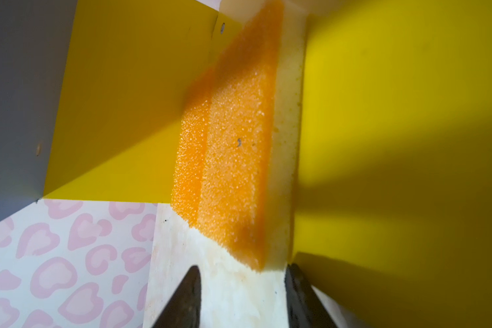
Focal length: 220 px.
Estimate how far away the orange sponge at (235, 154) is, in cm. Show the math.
Physical size ≈ 11.0 cm
Edges: (228, 250), (247, 23)
Size in the image = √((247 - 228)² + (250 - 23)²) = 228 px
Distance from the camera = focal length × physical size / size in the image = 220 × 11.0 / 228 = 10.6 cm
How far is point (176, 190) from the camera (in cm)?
20.5
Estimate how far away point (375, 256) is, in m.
0.069
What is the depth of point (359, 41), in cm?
8.3
